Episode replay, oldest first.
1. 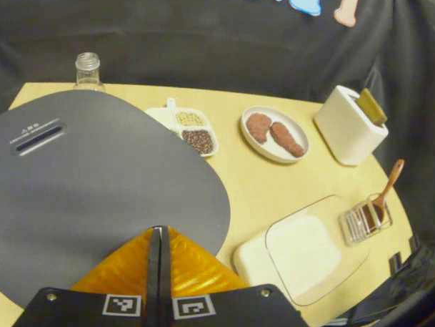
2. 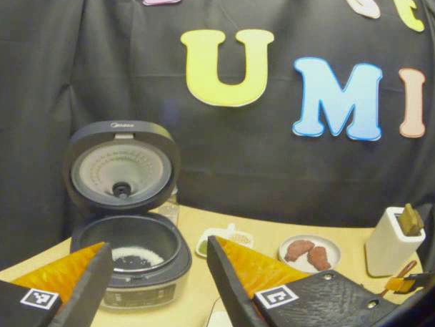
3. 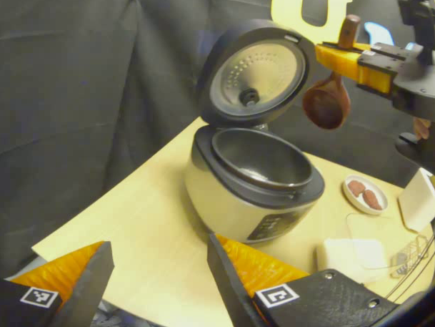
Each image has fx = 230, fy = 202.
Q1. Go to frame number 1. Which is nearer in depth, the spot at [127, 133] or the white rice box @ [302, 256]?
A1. The spot at [127, 133] sits closer.

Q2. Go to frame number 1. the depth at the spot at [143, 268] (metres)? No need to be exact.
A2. Estimated at 0.10 m.

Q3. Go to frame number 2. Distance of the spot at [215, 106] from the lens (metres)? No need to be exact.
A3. The camera is 0.82 m from the spot at [215, 106].

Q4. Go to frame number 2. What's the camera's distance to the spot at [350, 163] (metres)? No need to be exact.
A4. Somewhere near 0.79 m.

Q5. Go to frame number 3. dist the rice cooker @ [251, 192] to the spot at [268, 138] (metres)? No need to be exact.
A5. 0.22 m

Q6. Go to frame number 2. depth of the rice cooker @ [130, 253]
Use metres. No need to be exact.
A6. About 0.50 m.

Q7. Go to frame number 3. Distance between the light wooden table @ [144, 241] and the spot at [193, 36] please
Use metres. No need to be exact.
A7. Estimated: 0.83 m.

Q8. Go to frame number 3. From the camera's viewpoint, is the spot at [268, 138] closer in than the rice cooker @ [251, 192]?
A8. No.

